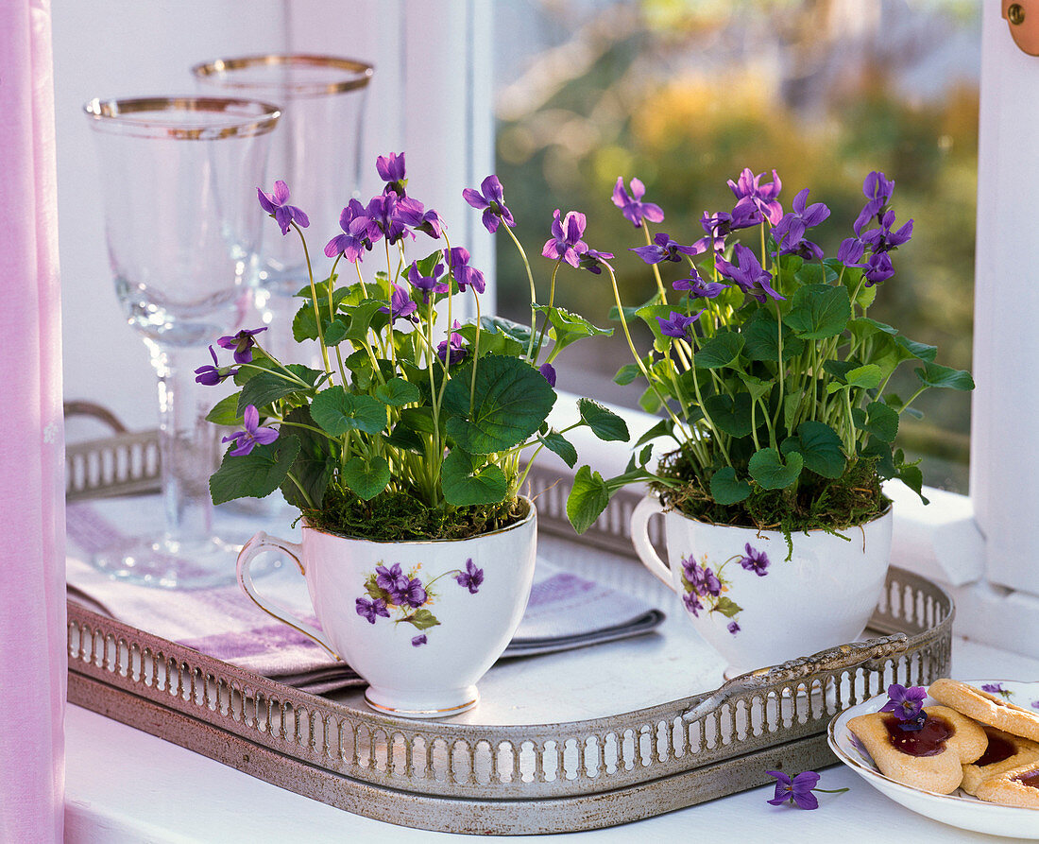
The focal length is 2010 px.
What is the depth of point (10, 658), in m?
0.663
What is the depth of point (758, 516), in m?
0.715
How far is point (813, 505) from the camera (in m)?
0.713
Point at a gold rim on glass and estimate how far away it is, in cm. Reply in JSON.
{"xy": [183, 116], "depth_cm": 92.1}
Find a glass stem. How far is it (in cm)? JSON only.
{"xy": [184, 446], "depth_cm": 91.1}
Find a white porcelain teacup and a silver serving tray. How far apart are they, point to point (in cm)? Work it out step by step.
White porcelain teacup: pixel (411, 608), depth ≈ 69.8 cm
Silver serving tray: pixel (511, 731), depth ≈ 66.8 cm
Offset across the image ≈ 5.2 cm
Depth offset = 69.8 - 66.8 = 3.0 cm
Distance = √(offset across the image² + depth offset²) = √(5.2² + 3.0²) = 6.0 cm
